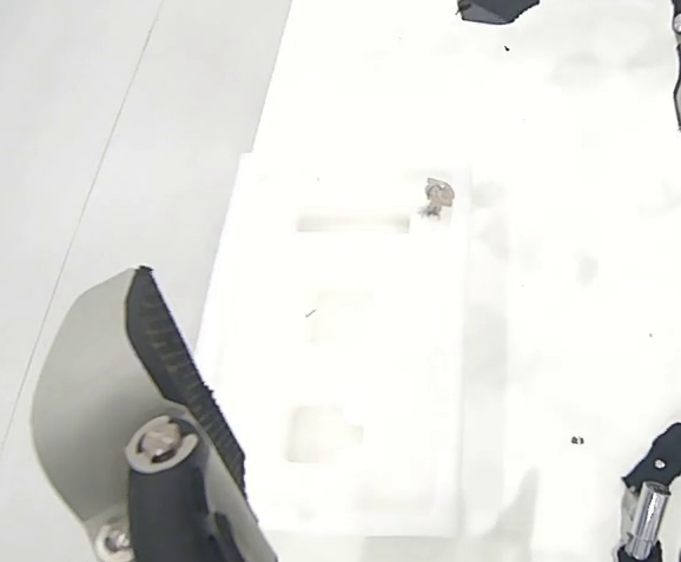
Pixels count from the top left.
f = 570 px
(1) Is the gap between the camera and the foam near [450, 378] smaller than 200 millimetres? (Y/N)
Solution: N
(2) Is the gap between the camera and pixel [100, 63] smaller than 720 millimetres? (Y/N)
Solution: N
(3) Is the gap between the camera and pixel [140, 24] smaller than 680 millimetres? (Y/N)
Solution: N
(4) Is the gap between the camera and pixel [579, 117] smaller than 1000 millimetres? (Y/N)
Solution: Y
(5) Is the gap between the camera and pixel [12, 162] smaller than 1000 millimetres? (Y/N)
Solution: N
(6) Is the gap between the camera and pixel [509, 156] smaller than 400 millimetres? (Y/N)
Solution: N
